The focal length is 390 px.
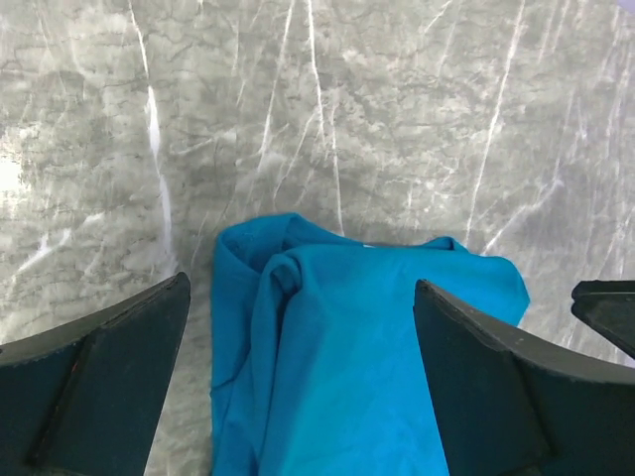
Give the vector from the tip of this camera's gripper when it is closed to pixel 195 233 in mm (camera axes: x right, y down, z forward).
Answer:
(-59, -21, 60)

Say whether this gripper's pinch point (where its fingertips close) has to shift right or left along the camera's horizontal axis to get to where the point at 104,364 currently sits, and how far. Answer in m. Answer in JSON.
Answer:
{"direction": "left", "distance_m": 0.044}

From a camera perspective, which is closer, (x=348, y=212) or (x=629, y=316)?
(x=629, y=316)

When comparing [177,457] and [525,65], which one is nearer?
[177,457]

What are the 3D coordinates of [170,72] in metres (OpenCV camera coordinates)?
(-0.073, -0.084, 0.192)

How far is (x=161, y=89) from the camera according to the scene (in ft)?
0.63

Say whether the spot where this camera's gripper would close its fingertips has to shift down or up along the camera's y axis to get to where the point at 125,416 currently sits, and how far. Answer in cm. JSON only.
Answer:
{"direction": "down", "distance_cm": 2.8}

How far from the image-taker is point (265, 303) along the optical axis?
0.20m

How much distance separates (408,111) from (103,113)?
195 mm

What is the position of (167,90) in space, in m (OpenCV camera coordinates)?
(-0.074, -0.075, 0.192)

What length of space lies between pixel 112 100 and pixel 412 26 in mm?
204

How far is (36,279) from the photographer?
174mm

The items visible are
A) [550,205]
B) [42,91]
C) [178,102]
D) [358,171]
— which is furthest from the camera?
[550,205]

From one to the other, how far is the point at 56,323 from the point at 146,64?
130mm

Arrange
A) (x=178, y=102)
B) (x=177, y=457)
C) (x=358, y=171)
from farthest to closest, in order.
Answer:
(x=358, y=171) → (x=177, y=457) → (x=178, y=102)

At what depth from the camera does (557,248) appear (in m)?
0.41

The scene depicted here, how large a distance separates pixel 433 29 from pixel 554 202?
0.758 ft

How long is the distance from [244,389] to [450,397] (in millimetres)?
136

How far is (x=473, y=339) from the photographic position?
0.09 metres

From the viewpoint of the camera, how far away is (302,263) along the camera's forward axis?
19.7 centimetres

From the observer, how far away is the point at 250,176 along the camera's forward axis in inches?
8.71

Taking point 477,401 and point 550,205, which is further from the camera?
point 550,205

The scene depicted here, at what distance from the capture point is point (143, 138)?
18.9cm

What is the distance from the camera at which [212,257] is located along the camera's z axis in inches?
8.48

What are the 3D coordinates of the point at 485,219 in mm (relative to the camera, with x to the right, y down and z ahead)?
(149, -18, 341)

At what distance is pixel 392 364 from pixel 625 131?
0.44 metres

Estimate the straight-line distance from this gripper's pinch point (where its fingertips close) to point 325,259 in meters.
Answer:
0.06
